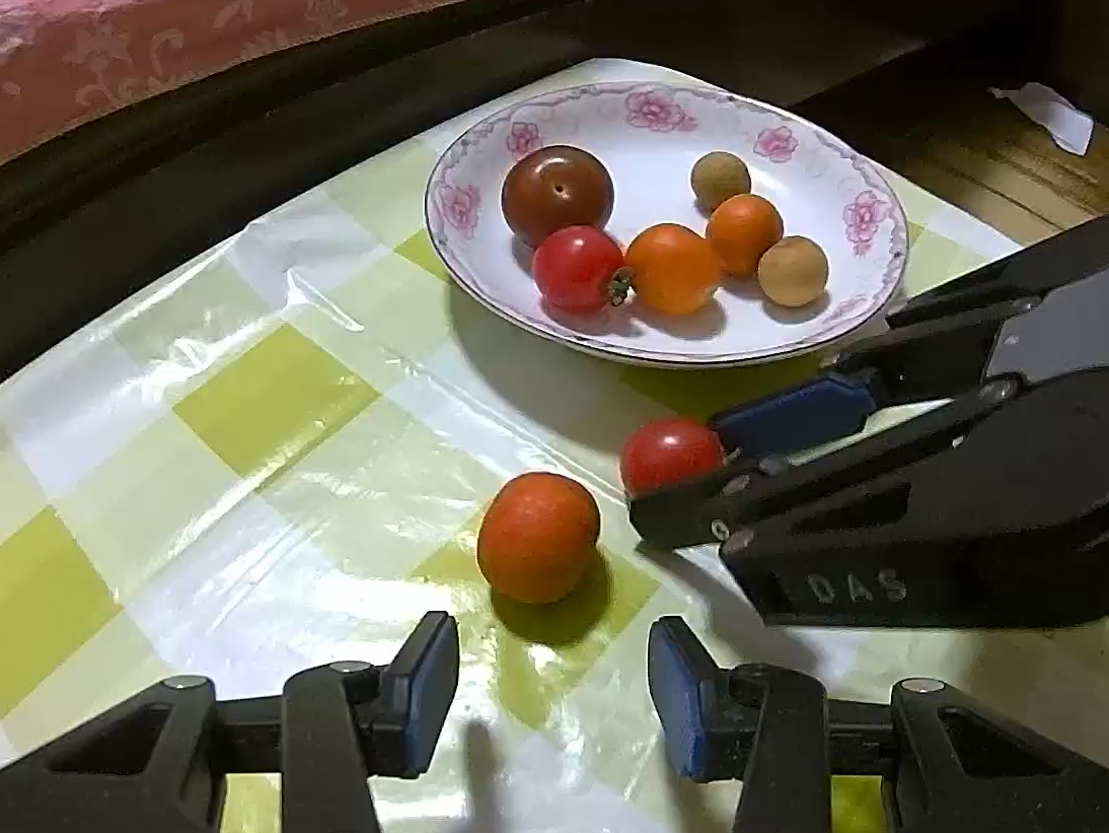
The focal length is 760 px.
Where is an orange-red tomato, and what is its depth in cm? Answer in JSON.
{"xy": [539, 536], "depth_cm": 18.5}
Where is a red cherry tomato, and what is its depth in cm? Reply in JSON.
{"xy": [668, 455], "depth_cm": 20.6}
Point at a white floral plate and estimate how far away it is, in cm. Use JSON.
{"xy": [879, 229], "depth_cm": 26.1}
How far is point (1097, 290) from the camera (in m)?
0.120
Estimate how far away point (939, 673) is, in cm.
18.6
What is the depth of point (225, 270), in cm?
27.4
